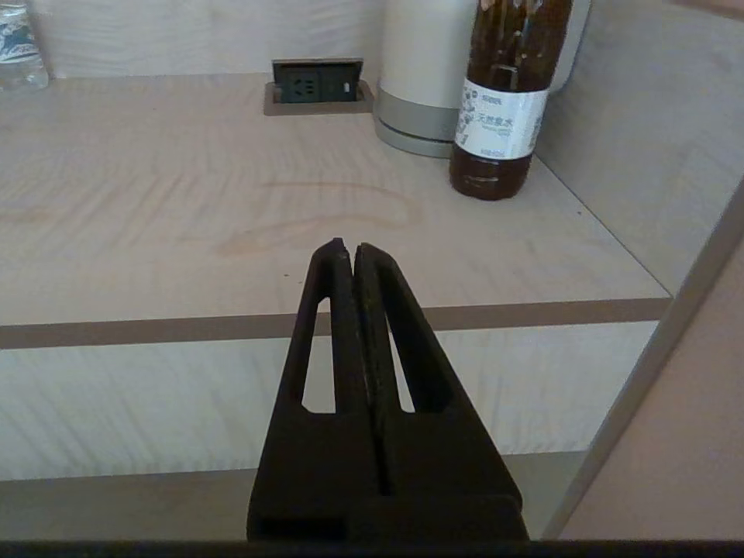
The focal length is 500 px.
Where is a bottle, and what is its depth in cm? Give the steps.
Pixel: (519, 28)
Edge pixels: (464, 88), (545, 103)
Apparent size = √((545 − 464)² + (103 − 88)²) = 82 px
True size ≈ 5.8 cm
Depth = focal length × true size ÷ apparent size = 500 × 5.8 ÷ 82 = 35.4 cm
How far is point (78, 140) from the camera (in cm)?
51.6
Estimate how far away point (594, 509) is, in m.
0.438
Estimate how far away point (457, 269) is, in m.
0.337
